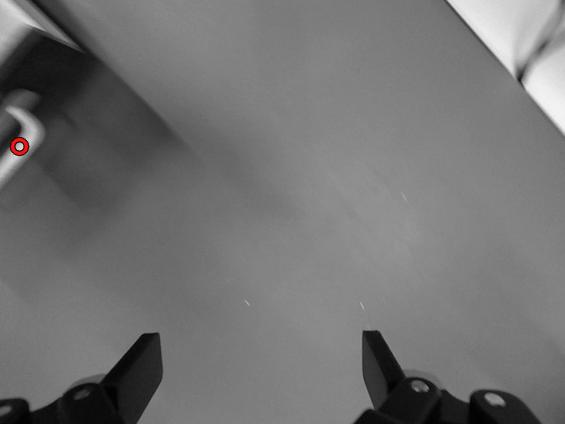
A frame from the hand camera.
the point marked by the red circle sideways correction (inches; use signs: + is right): -10.3
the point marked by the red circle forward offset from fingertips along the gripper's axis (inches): 8.0
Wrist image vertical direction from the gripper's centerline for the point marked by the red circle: up
